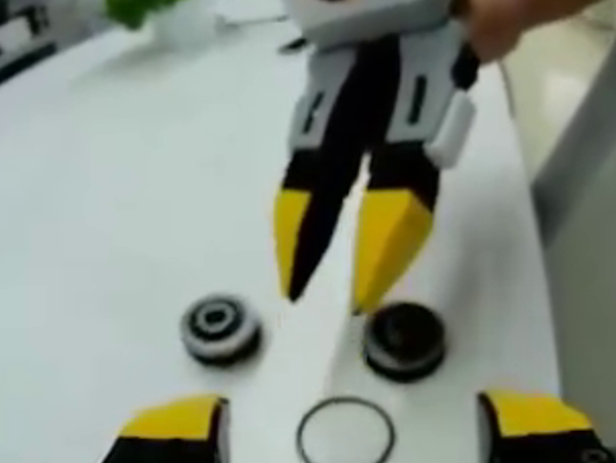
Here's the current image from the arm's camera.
Which object lies further away from the lens, the wheels at column 219, row 329 or the point at column 176, row 309?
point at column 176, row 309
Estimate how far the wheels at column 219, row 329 lies from the point at column 70, row 362 in the physical scene. Measure in mm. Number only.
104
Which is the more faraway one, the point at column 200, row 198 or the point at column 351, row 366?
point at column 200, row 198
How far back from the lens is the point at column 543, row 386 (mm)? Number only.
183
Camera-to-point at column 255, row 423 range (mm)? Number only.
192
Depth of the point at column 127, row 364 from the viewer (mm)? Number only.
225
How far away from the viewer does the point at column 70, row 362 sit (mm)? Number only.
227
Find the distance between the point at column 176, row 309 and the point at column 200, row 198. Measure in mm. Number only.
119
